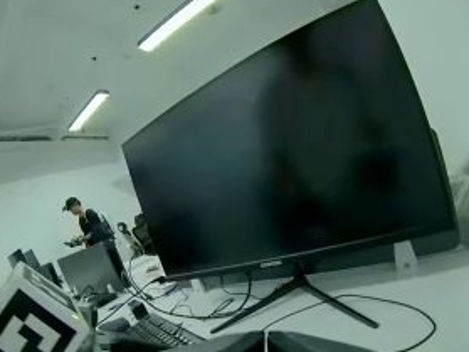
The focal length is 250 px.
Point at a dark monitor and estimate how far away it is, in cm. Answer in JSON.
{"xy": [301, 157], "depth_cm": 38.5}
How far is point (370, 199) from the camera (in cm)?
35.5
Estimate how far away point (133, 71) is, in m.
3.172
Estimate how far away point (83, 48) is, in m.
2.392
